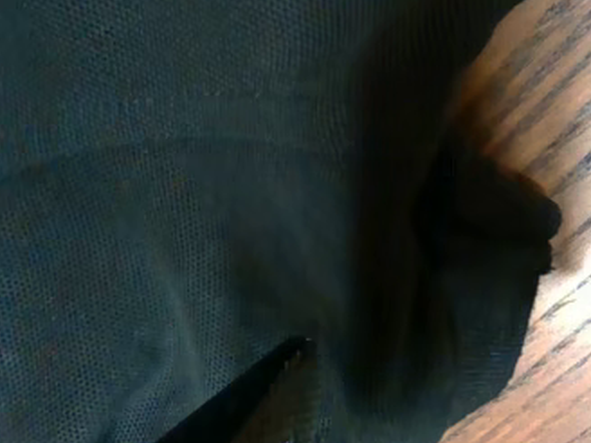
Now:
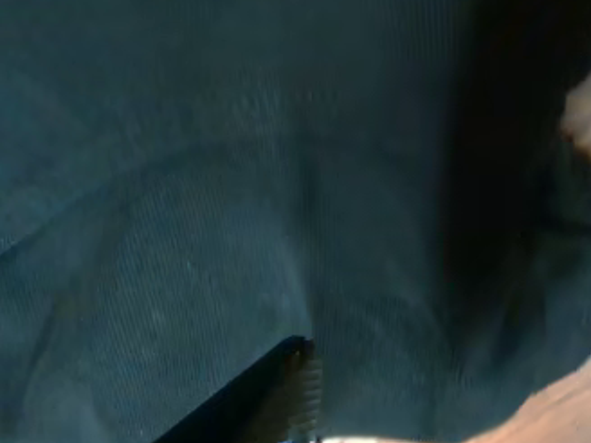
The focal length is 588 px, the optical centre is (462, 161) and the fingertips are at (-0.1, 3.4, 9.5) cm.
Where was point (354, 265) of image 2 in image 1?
[246, 293]
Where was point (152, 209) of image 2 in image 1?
[4, 234]
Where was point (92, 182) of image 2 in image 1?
out of view
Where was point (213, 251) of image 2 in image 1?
[79, 279]
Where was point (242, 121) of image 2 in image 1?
[109, 127]
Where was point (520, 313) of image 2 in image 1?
[426, 335]
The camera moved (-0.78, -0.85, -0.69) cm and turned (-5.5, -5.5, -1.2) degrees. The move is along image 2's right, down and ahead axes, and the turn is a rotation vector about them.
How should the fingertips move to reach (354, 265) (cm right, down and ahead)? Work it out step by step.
In image 1: (246, 293)
Lens distortion: small
With the camera's turn undone = (246, 293) rotated by (5.5, 5.5, 1.2) degrees = (309, 228)
Disparity in x = 309 − 354 = -45 px
Pixels from centre = 309 − 462 = -153 px
Depth = (focal length × move right − pixels from centre × move ahead) / disparity = (588 × (-0.78) − (-153) × (-0.69)) / (-45) = (-458.64 − 105.57) / (-45) = -564.21 / (-45) = 12.5 cm
Right of the camera = (x − centre x) × depth / focal length = (354 − 462) × 12.5 / 588 = -2.3 cm
Down from the camera = (y − centre y) × depth / focal length = (265 − 161) × 12.5 / 588 = 2.2 cm
From the fingertips = (right, down, depth) − fingertips = (-2.3, 2.2, 12.5) − (-0.1, 3.4, 9.5) = (-2.2, -1.2, 3.0) cm
Would the fingertips close on that exact spot? no
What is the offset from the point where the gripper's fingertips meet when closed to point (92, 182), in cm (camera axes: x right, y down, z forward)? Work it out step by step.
In image 1: out of view, so can't triangulate
Depth by eye ≈ 12.5 cm
Right of the camera = (x − centre x) × depth / focal length = (92 − 462) × 12.5 / 588 = -7.9 cm
Down from the camera = (y − centre y) × depth / focal length = (182 − 161) × 12.5 / 588 = 0.4 cm
From the fingertips = (right, down, depth) − fingertips = (-7.9, 0.4, 12.5) − (-0.1, 3.4, 9.5) = (-7.8, -3.0, 3.0) cm
Would the fingertips close on that exact spot? no
